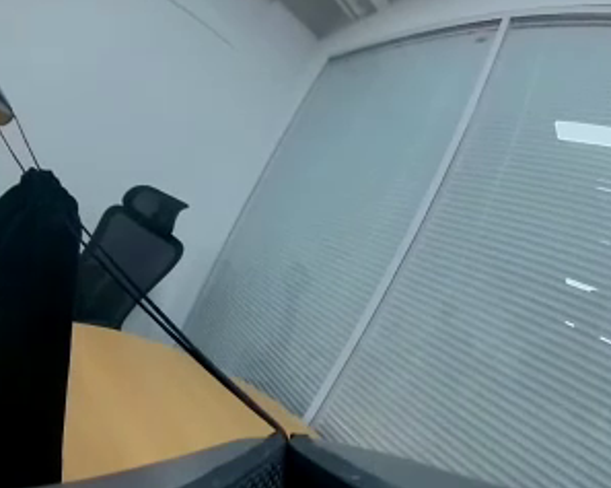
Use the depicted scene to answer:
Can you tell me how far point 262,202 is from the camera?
1.601 meters

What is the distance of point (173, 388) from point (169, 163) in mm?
1279

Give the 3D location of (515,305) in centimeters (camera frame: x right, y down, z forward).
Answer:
(48.1, 13.1, 62.6)

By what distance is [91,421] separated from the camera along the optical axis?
0.407m

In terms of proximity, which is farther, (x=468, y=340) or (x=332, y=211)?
(x=332, y=211)

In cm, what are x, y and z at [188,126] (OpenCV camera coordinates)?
(-63.1, -65.0, 160.1)

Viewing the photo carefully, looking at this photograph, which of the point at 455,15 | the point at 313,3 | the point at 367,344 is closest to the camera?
the point at 367,344

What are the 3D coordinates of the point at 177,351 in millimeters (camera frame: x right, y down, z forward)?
(-384, 317, 852)

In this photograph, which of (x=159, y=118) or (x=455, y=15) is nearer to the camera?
(x=455, y=15)

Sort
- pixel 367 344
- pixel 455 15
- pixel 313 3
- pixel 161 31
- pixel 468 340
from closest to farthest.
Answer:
pixel 468 340 → pixel 367 344 → pixel 455 15 → pixel 161 31 → pixel 313 3

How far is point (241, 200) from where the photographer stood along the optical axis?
1.787 metres

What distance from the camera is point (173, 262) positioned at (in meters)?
1.199

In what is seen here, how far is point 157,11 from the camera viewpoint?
142.2cm

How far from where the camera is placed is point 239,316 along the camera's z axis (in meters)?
1.336

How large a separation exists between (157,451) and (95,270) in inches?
41.04

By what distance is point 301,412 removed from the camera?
89.5 centimetres

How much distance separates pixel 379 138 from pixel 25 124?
1.674m

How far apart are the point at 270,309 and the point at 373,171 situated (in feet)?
2.178

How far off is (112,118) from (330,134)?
43.70 inches

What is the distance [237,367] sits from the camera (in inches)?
47.37

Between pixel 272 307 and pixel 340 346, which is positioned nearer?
pixel 340 346

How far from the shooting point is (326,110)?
1560 millimetres

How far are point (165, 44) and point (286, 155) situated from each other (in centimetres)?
92.0
